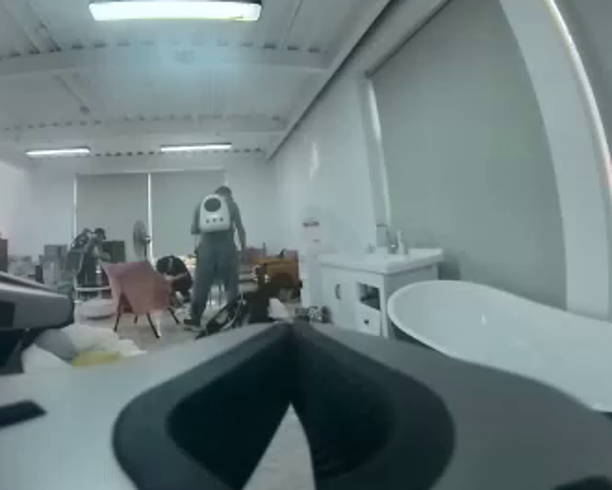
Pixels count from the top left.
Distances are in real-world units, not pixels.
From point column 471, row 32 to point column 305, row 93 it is 2.4 meters.
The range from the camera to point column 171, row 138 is 4.3 meters.
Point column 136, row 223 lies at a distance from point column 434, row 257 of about 5.2 meters.
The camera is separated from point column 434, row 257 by 1.8 meters.
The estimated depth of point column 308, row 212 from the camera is 3.7 meters.
